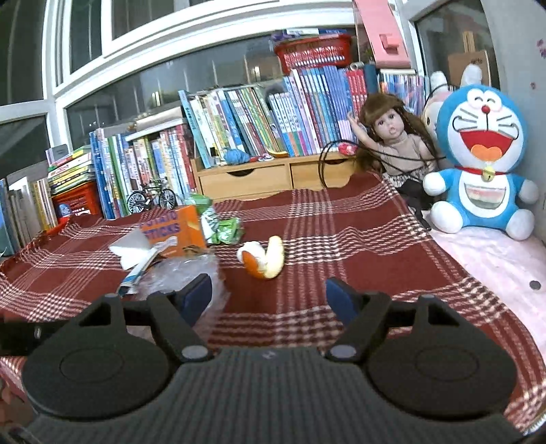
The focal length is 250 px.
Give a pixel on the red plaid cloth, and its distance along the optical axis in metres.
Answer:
[341,221], 0.425 metres

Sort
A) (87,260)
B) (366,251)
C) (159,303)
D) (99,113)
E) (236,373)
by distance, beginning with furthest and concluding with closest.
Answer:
(99,113), (87,260), (366,251), (159,303), (236,373)

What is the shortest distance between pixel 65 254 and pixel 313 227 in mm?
581

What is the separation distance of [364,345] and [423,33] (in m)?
0.915

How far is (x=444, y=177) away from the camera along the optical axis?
342 millimetres

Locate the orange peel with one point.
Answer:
(264, 256)

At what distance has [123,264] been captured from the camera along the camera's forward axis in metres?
0.373

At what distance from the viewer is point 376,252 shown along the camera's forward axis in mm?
315

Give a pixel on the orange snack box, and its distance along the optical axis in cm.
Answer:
[176, 232], 35.9 cm

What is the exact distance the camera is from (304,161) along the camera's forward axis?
0.630m

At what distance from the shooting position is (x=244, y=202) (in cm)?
61.6

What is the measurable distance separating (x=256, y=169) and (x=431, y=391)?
2.101 feet

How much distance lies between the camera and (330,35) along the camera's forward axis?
53.6cm

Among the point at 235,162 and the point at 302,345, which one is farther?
the point at 235,162

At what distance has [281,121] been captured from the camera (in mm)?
615

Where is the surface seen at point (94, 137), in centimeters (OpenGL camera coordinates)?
(-54.8, 25.3, -62.3)

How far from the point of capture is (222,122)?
0.673 meters

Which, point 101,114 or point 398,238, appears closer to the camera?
point 398,238

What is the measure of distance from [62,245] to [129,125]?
431mm

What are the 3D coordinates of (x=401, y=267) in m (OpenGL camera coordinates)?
(0.157, -0.059, -0.274)
